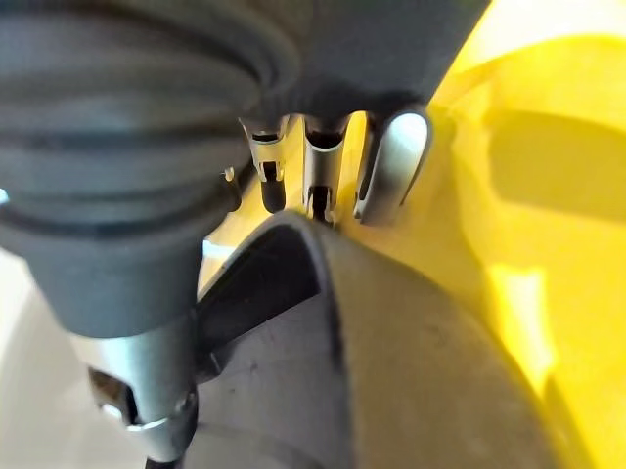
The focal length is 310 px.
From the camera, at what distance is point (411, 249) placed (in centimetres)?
12.1

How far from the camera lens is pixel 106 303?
0.062m

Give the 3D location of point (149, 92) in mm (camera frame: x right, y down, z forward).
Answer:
(-20, -21, 42)

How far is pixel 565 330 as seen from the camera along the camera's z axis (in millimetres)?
86

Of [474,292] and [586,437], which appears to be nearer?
[586,437]

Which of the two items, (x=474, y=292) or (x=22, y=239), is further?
(x=474, y=292)

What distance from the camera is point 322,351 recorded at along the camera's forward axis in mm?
131

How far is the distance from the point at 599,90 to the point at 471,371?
0.296 feet

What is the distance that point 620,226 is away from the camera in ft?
0.268

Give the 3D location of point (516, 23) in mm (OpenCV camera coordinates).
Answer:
(77, -80, 108)

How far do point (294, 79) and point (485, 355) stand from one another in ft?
0.280

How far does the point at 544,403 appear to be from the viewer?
0.283 feet

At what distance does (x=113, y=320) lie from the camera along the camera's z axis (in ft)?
0.214

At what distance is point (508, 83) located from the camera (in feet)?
0.355

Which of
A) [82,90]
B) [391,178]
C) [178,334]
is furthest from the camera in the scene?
[391,178]

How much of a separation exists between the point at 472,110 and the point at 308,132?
0.210 feet

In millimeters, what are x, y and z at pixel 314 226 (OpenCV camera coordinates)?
(4, -6, 84)

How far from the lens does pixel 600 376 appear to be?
7.9 cm

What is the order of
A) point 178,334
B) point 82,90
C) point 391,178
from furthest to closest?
point 391,178 > point 178,334 > point 82,90

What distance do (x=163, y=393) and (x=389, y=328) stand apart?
6.2 centimetres

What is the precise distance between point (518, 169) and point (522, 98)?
2.5 centimetres

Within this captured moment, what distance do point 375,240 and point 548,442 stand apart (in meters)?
0.081
